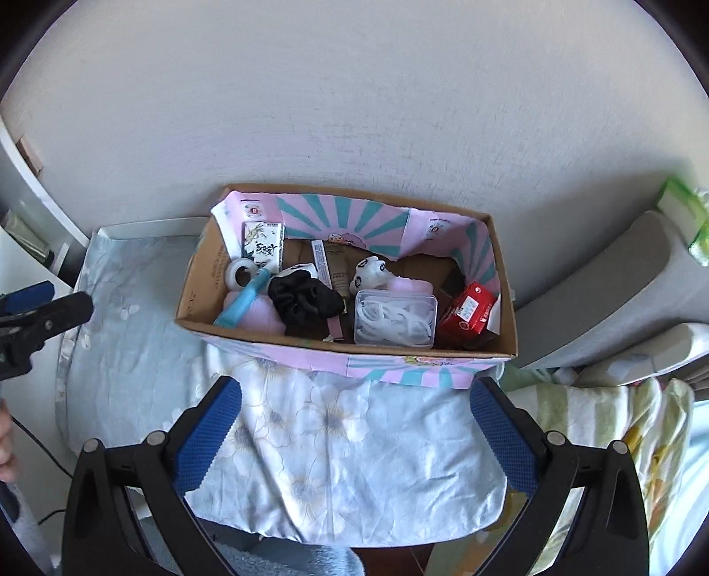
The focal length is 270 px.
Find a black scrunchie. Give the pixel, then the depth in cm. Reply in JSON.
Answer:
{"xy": [301, 295], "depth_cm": 26.8}

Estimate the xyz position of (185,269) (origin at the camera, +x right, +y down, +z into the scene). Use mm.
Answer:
(-234, -39, 326)

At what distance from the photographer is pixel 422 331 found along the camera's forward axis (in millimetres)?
264

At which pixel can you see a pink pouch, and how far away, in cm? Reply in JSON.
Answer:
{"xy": [262, 315], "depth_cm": 26.7}

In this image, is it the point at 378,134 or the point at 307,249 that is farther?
the point at 307,249

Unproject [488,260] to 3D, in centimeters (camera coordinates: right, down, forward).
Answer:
(15.2, -4.2, 28.0)

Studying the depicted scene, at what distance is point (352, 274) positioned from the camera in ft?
1.10

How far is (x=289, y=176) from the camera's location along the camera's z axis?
291 millimetres

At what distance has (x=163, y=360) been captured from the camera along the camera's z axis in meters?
0.28

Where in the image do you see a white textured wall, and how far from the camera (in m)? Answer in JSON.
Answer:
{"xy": [355, 111], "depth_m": 0.212}

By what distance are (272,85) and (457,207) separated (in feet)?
0.78

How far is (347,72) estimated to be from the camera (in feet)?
0.57

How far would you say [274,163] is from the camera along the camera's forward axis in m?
0.28

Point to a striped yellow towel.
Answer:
(621, 421)

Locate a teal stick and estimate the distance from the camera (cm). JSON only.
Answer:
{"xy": [244, 297], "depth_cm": 26.3}

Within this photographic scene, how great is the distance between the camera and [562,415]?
372 mm

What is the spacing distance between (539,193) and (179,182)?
1.525ft

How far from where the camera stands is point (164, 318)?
0.981 ft

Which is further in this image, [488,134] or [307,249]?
[307,249]

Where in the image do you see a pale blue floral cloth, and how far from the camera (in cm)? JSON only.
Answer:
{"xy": [319, 443], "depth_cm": 26.0}

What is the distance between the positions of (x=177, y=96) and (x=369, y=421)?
0.41m

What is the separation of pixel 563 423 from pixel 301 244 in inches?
22.07
